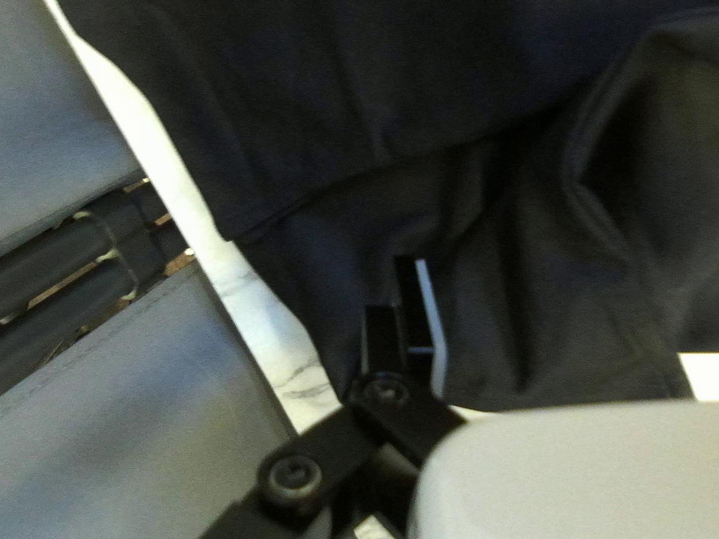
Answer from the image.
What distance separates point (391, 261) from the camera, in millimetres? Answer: 220mm.
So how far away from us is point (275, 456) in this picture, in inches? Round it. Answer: 4in.
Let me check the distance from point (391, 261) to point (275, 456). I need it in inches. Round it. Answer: 5in.
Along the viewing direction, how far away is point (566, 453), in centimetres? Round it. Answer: 7cm.
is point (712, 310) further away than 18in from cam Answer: No.
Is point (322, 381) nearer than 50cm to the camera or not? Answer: Yes.
